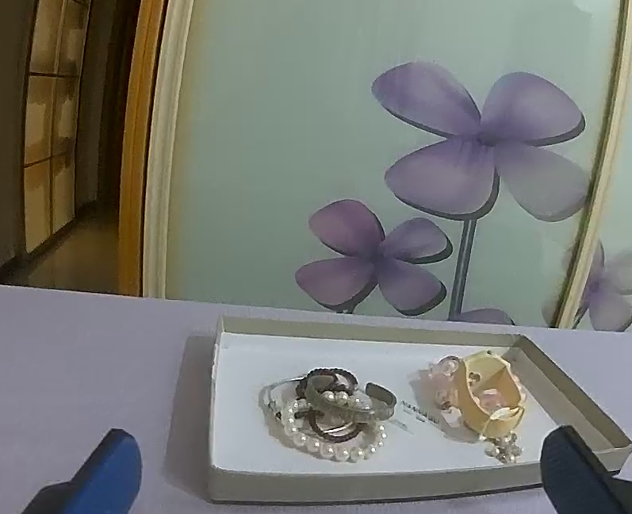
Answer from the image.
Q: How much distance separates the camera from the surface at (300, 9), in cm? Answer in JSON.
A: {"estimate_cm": 70.7}
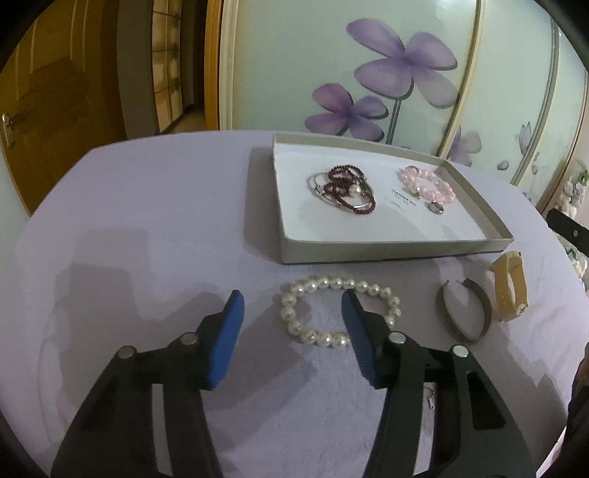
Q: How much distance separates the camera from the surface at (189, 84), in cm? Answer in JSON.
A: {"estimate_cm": 250.0}
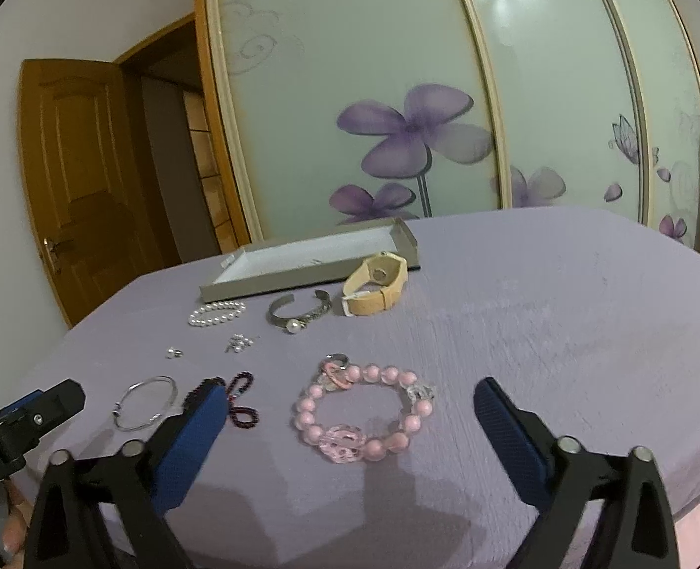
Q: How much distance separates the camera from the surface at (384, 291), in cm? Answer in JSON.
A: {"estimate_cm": 28.1}
